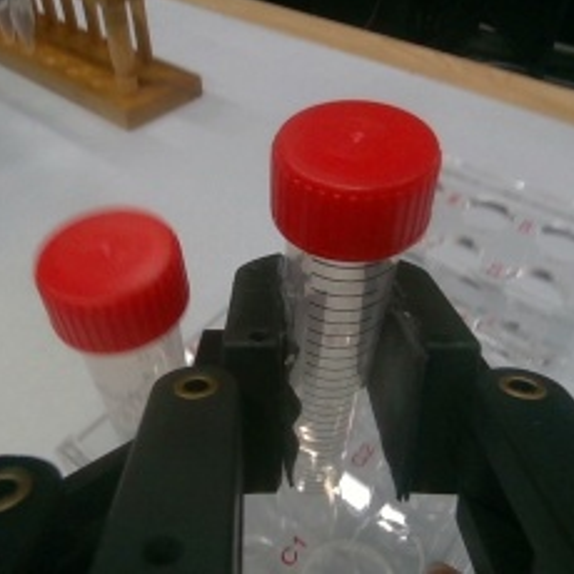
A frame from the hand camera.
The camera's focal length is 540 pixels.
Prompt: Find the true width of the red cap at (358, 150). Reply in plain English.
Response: Roughly 1.6 cm.

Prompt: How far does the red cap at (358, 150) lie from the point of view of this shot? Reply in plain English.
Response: Roughly 5.4 cm from the viewpoint.

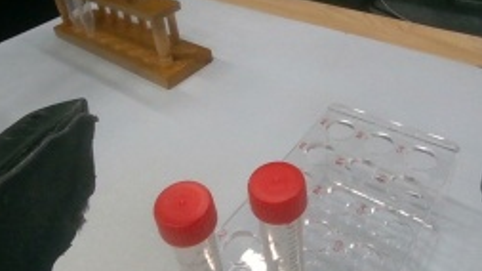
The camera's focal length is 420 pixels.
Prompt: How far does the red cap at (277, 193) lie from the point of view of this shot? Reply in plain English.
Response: Roughly 14.3 cm from the viewpoint.

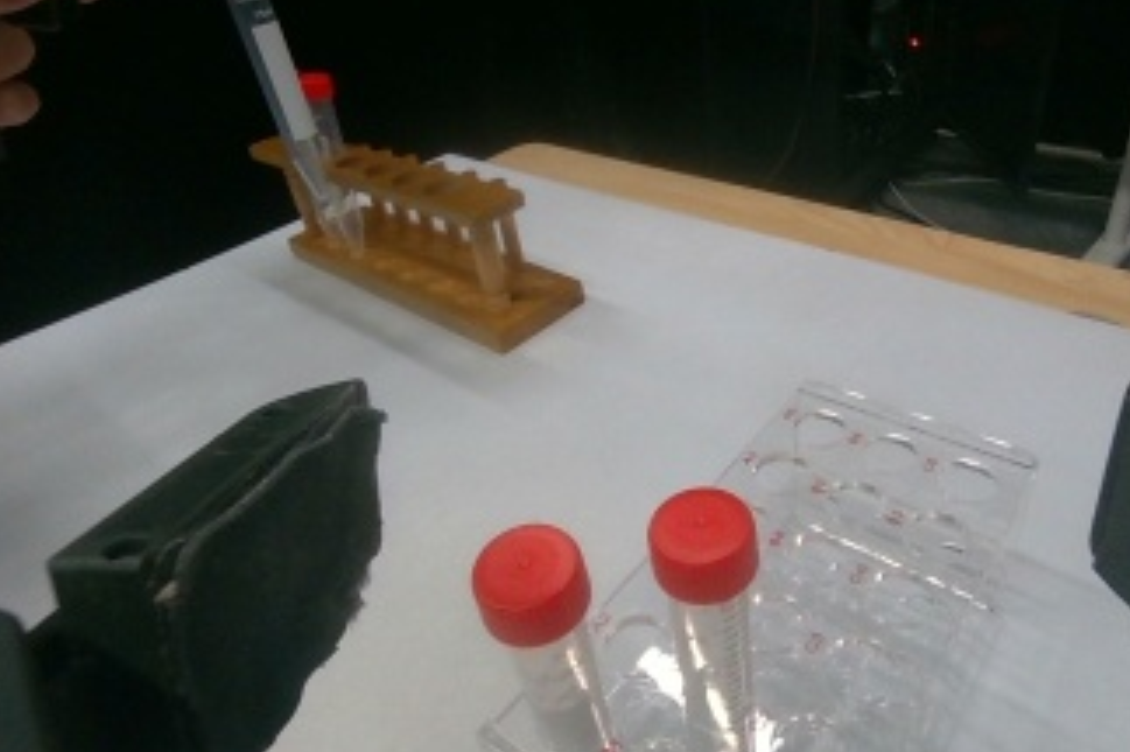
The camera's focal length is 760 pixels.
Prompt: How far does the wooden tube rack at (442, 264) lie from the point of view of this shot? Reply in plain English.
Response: Roughly 49.5 cm from the viewpoint.

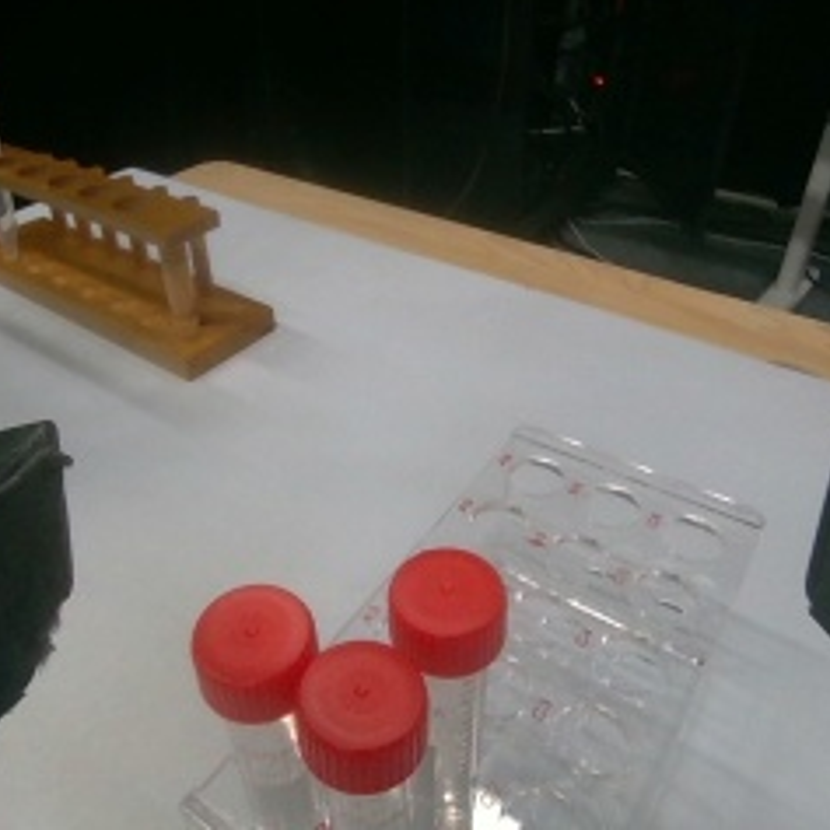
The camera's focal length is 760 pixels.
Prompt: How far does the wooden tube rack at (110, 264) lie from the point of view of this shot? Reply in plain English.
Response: Roughly 49.7 cm from the viewpoint.

